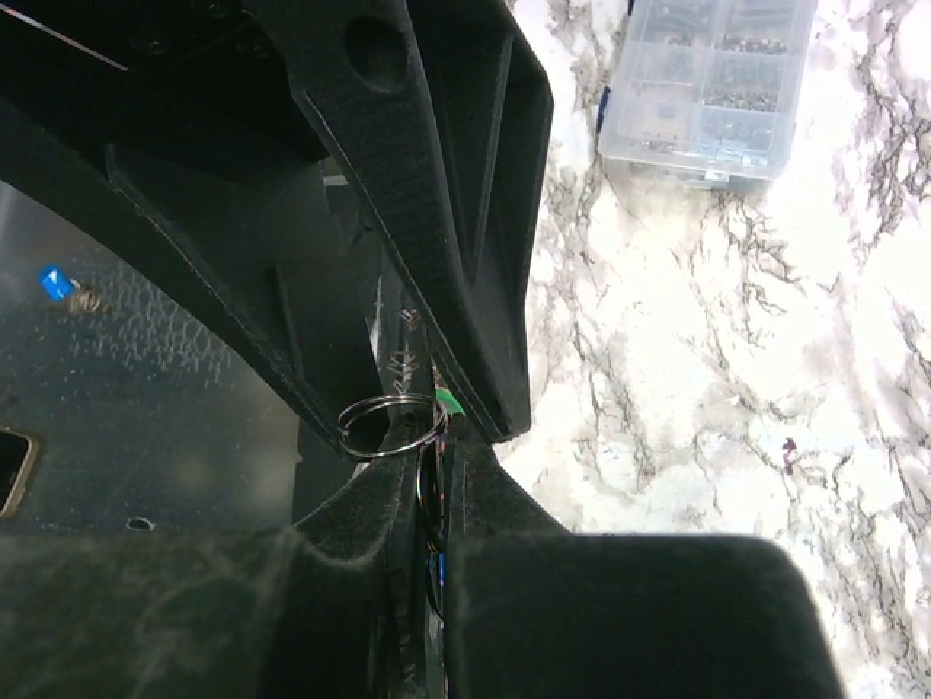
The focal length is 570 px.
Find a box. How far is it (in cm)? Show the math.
Location: (700, 112)
Edges: (616, 75), (796, 98)
Span in pixels = √((796 − 616)² + (98 − 75)²) = 181 px
True span ≈ 13.3 cm
Depth = focal length × true span ÷ span in pixels = 570 × 13.3 ÷ 181 = 41.9 cm
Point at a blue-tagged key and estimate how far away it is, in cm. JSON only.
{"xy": [56, 283], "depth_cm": 54.8}
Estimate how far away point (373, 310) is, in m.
0.477
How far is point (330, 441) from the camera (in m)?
0.129
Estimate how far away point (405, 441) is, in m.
0.120
